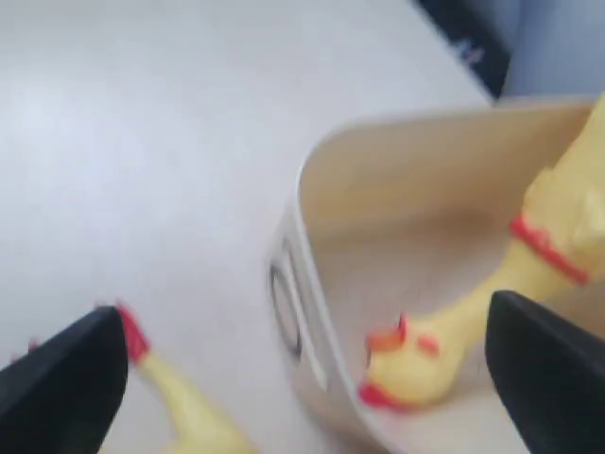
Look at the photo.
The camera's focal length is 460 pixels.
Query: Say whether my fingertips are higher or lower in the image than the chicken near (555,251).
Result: Lower.
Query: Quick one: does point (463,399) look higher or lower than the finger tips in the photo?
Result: Lower.
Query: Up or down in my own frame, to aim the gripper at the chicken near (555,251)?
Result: Down.
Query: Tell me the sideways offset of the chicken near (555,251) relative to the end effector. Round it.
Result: Right: 15 cm.
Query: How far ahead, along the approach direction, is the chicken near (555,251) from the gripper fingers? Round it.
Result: 15 cm.
